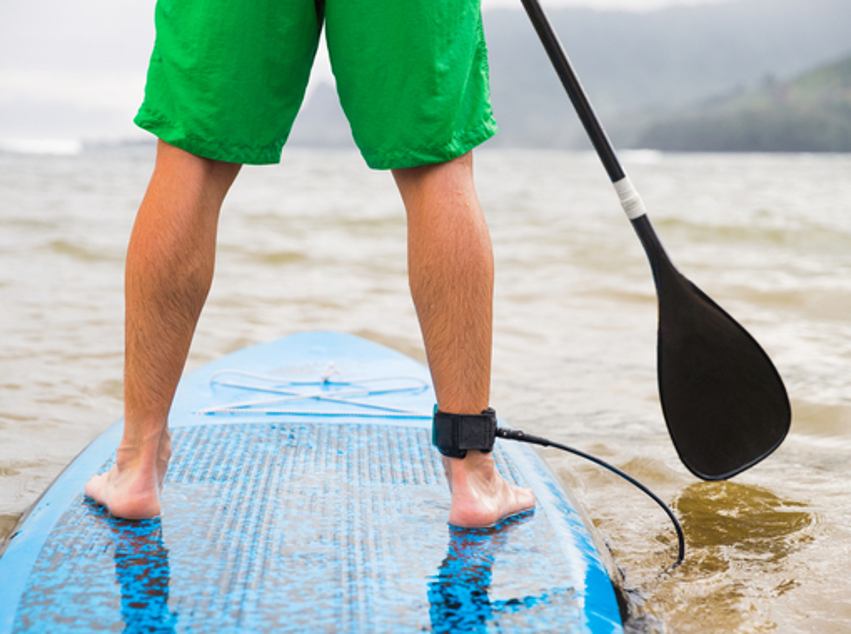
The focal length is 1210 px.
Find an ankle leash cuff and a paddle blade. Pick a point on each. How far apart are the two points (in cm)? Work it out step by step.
Ankle leash cuff: pixel (463, 432), depth ≈ 157.4 cm
Paddle blade: pixel (711, 377), depth ≈ 167.1 cm
Difference in the image plane ≈ 35.4 cm
Depth difference = 167.1 - 157.4 = 9.7 cm
Distance = √(difference in the image plane² + depth difference²) = √(35.4² + 9.7²) = 36.7 cm
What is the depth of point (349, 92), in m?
1.526
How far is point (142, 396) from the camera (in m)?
1.538
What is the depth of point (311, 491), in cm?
167.7
